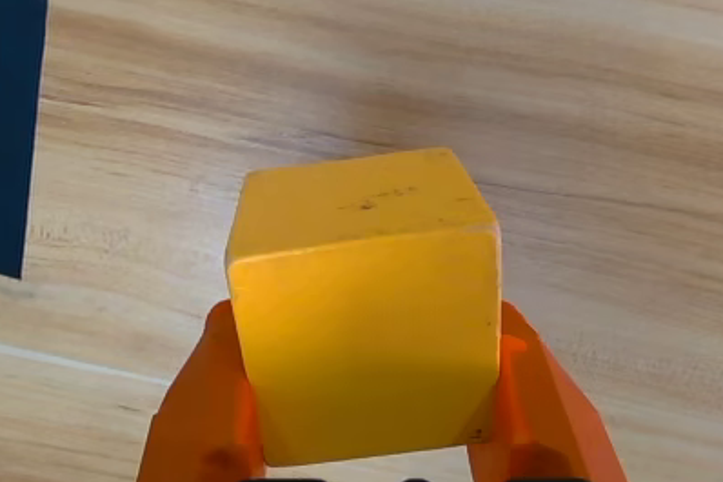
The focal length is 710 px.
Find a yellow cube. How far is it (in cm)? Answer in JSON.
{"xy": [362, 261], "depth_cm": 11.1}
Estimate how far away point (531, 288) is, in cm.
25.3
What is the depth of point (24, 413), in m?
0.280
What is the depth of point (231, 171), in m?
0.250
